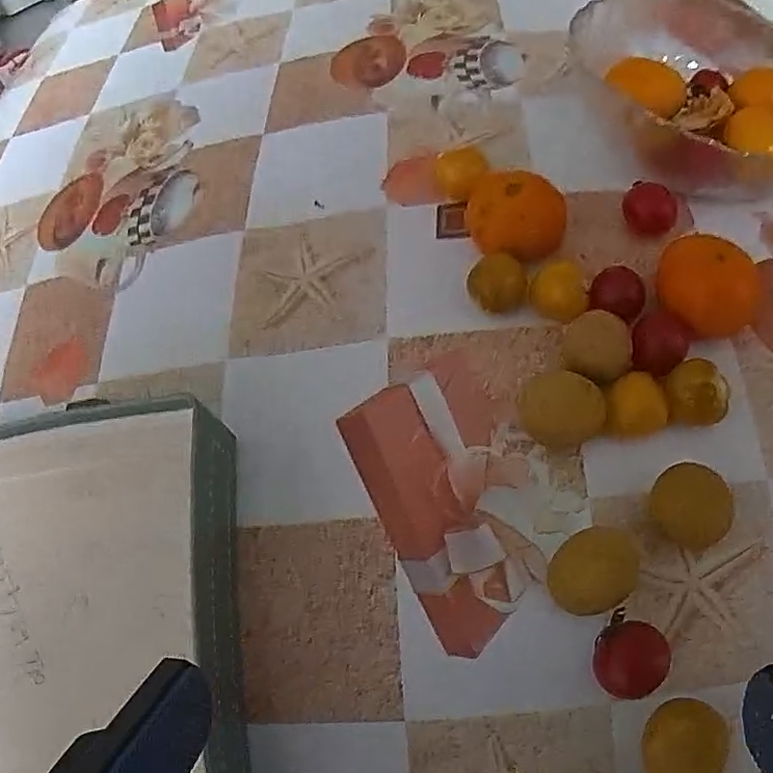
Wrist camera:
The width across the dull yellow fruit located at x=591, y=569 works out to 2.6 cm.
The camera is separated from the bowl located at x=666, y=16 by 24.2 cm.
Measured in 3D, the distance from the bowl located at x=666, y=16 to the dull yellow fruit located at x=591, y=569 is 26.6 cm.
